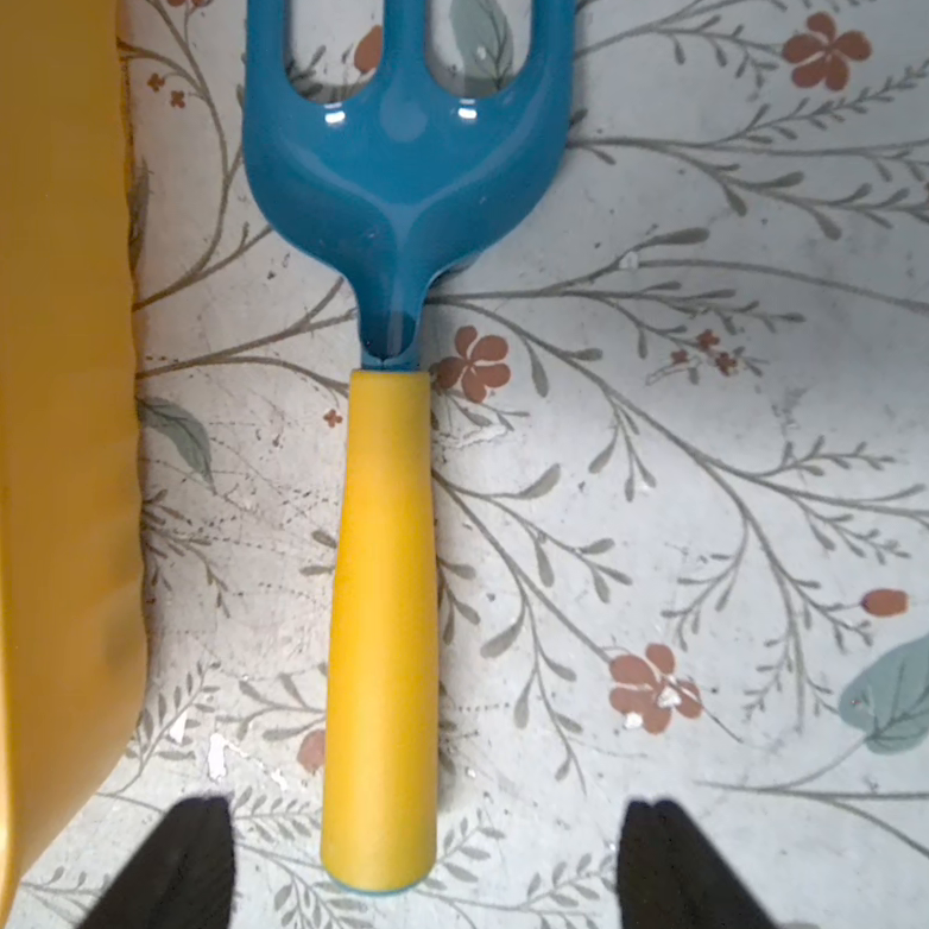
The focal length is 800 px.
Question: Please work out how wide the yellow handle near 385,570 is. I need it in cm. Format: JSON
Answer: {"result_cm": 2.2}

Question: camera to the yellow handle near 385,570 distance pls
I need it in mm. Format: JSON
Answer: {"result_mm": 168}

